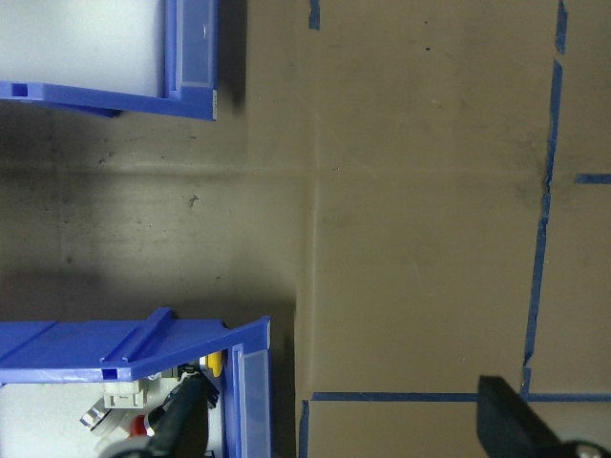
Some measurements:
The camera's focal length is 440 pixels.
### The surface at (530, 361) closer than 100 cm to the lens? Write 1 for yes and 0 for no.
1

### What's the camera depth reading for the surface at (518, 200)? Measure in centimetres.
44.6

### dist the surface at (459, 149) to the surface at (331, 125)? Measure in centimetres.
12.9

### does the camera sit more than 18 cm from the surface at (459, 149)
Write 1 for yes and 0 for no.
1

